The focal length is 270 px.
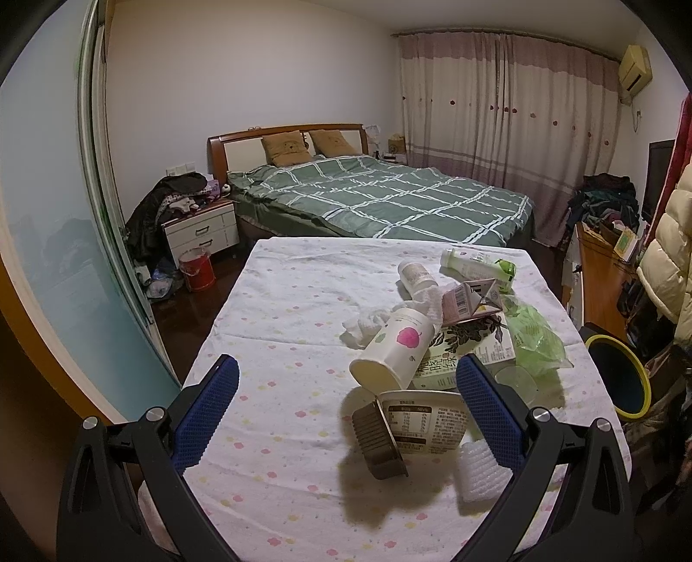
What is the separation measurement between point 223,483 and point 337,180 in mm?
2131

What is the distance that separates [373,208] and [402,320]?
1236 mm

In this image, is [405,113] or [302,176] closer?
[302,176]

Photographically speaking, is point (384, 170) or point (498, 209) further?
point (384, 170)

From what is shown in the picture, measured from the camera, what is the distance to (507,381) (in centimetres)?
21.2

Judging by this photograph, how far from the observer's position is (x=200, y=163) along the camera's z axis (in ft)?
6.222

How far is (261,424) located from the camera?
0.818 ft

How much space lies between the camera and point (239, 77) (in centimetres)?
173.9

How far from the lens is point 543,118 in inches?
73.08

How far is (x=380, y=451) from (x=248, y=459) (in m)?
0.139

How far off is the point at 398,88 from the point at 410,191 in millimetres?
2454

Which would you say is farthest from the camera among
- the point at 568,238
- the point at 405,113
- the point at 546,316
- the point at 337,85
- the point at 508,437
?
the point at 405,113

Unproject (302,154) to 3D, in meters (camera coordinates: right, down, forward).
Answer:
(-0.387, -1.234, 2.290)

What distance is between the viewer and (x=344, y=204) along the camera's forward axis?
1460mm

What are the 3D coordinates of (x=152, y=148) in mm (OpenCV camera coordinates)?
(-1564, -1117, 1535)

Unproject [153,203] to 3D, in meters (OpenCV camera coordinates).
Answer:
(-1.400, -0.599, 1.525)

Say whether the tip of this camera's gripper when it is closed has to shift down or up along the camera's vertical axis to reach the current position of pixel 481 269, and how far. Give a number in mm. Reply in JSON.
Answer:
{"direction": "up", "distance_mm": 63}

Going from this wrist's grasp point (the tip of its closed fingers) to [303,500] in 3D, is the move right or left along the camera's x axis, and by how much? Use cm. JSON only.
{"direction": "left", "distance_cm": 3.6}

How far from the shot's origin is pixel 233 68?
1.655m

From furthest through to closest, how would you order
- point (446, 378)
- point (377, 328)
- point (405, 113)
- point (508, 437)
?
point (405, 113) > point (377, 328) > point (446, 378) > point (508, 437)

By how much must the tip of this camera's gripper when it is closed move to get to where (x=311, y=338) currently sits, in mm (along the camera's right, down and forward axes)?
(-45, 39, 233)

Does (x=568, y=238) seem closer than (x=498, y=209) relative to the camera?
No

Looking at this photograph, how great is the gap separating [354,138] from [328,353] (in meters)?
3.152

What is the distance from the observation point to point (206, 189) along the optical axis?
1.752 meters

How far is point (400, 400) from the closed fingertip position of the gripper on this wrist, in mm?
105

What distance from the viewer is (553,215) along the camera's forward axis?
7.298 feet

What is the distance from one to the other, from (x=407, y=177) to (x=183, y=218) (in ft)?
5.916
